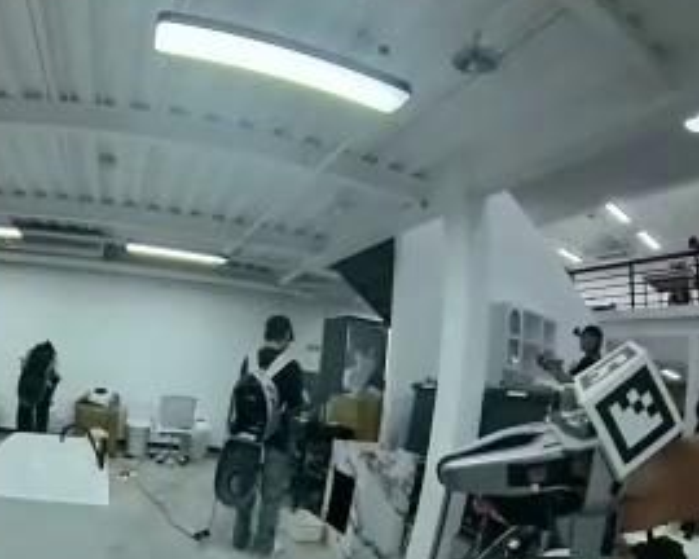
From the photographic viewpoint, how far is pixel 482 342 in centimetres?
275.2

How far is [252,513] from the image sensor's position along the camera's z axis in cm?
221.8

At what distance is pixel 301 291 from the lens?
5038 millimetres

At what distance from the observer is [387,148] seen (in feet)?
9.786

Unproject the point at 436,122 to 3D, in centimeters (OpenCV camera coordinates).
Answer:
(58.0, -97.9, 267.4)

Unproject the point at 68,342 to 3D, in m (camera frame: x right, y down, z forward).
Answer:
(-3.046, 0.602, 3.524)

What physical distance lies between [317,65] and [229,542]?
278.3cm

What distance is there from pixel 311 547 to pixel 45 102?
354.6 cm

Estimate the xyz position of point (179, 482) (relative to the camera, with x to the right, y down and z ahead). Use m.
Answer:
(-1.547, 2.008, 3.254)

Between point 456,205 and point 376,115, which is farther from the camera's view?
point 456,205

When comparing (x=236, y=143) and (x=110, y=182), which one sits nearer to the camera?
(x=236, y=143)

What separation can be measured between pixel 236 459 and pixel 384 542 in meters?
1.236

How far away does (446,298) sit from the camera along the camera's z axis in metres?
2.883

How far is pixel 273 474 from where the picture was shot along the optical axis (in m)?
2.283

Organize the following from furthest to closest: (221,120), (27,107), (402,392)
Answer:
(402,392) → (221,120) → (27,107)

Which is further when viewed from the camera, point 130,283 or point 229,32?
point 130,283

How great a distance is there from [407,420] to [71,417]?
3.593 metres

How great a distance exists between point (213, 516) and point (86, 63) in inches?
127.15

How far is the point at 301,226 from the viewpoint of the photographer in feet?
14.414

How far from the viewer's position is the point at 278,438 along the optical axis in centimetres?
235.5

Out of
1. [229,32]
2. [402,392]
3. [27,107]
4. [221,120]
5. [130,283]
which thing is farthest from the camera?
[130,283]

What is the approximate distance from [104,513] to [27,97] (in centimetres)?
252.8

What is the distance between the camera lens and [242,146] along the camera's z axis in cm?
257.6
